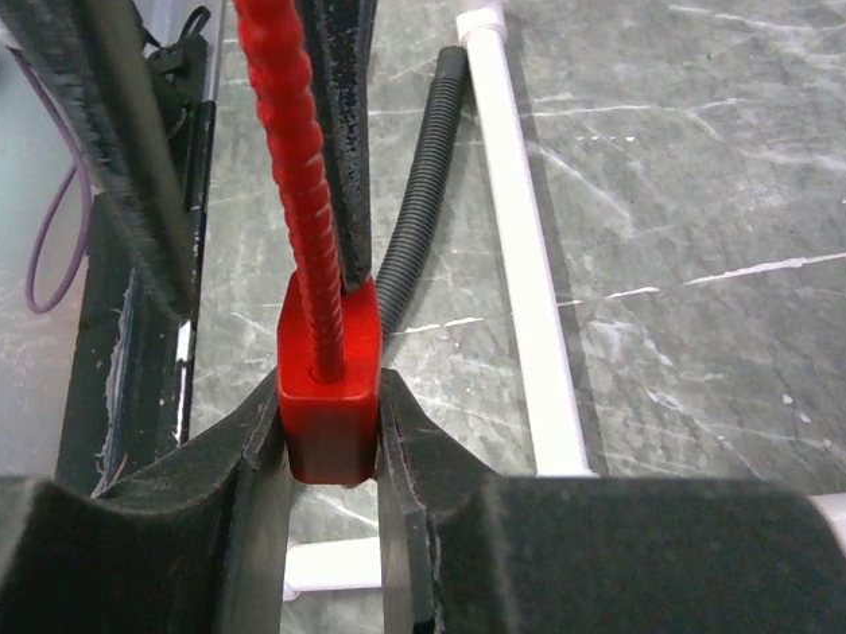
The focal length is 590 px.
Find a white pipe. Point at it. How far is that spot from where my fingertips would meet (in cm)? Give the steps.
Where the fingertips would meet: at (336, 381), depth ~ 14.9 cm
White pipe: at (326, 566), depth ~ 31.9 cm
Forward = object depth - fingertip depth = 31.9 - 14.9 = 17.0 cm
Right of the fingertips ~ -1.2 cm
Down from the fingertips ~ 12.2 cm
Straight-line distance = sqrt(forward**2 + right**2 + down**2) = sqrt(17.0**2 + (-1.2)**2 + 12.2**2) = 21.0 cm
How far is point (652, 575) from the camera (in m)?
0.030
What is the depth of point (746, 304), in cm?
30.3
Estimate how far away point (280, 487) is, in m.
0.118
